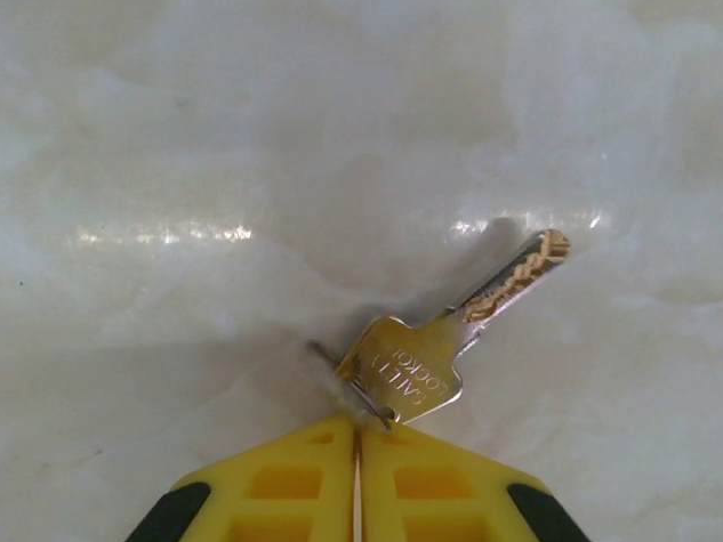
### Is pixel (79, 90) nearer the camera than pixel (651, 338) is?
Yes.

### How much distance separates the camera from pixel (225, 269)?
Pixel (225, 269) lies at roughly 8.3 cm from the camera.

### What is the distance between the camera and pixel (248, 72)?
Seen from the camera, pixel (248, 72) lies at a depth of 7.6 cm.

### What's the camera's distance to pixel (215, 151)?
The image puts pixel (215, 151) at a depth of 7.8 cm.

